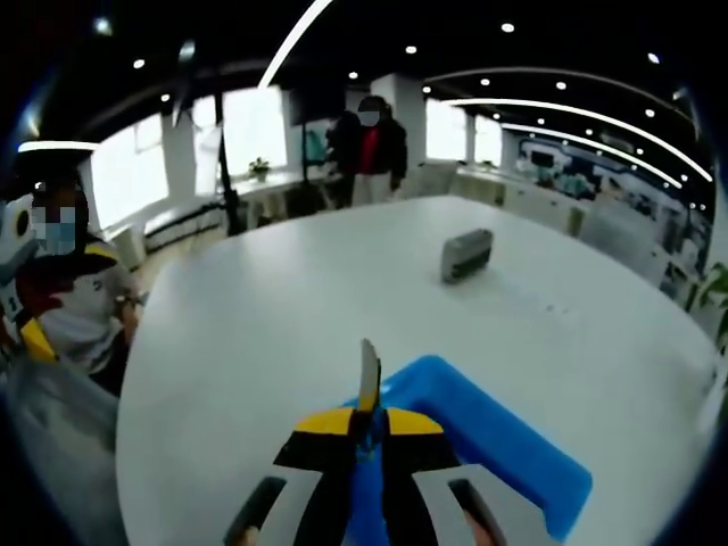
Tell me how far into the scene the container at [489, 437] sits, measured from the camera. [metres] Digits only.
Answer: 0.132
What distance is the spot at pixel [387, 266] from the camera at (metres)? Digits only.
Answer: 0.415
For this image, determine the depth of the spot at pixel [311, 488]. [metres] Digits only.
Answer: 0.047
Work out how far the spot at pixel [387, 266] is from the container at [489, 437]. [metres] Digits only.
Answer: 0.322
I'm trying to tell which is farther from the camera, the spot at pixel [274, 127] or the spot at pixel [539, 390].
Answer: spot at pixel [274, 127]
